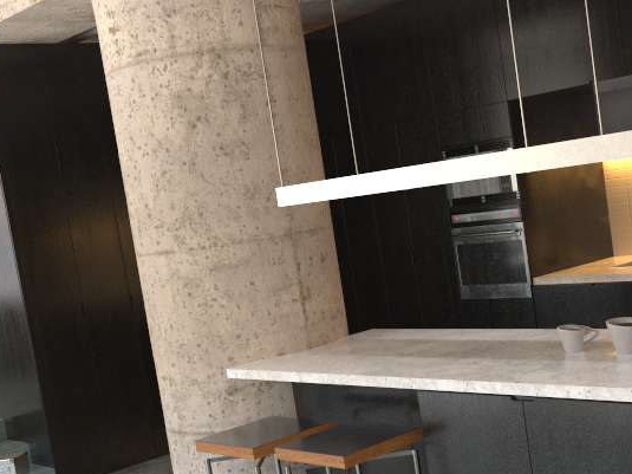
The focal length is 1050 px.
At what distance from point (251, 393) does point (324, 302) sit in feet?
2.03

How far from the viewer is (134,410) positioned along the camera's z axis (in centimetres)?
762

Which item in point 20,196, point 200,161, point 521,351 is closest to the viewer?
point 521,351

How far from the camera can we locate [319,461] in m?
4.22

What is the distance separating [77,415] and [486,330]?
135 inches

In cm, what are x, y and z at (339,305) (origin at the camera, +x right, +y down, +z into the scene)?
(13, 37, 567)

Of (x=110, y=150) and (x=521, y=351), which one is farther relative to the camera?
(x=110, y=150)

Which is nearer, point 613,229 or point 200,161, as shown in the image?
point 200,161

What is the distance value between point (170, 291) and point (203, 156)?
715 mm

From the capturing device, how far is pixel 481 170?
4.04 meters

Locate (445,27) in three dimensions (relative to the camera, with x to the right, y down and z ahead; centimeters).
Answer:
(92, -147, 743)

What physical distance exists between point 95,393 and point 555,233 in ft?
11.3

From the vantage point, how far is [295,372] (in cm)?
476

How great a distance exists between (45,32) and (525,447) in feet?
15.1

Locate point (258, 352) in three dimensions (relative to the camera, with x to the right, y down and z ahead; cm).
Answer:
(-29, 59, 531)

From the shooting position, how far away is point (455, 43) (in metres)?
7.38

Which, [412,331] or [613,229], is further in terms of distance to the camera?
[613,229]

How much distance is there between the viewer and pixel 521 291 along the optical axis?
23.7 feet

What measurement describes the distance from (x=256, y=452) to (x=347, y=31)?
14.8 feet

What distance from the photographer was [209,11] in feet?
17.2

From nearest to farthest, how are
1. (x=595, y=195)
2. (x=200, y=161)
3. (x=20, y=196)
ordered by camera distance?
1. (x=200, y=161)
2. (x=20, y=196)
3. (x=595, y=195)

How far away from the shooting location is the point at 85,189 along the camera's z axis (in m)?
7.51

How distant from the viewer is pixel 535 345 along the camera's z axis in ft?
14.7
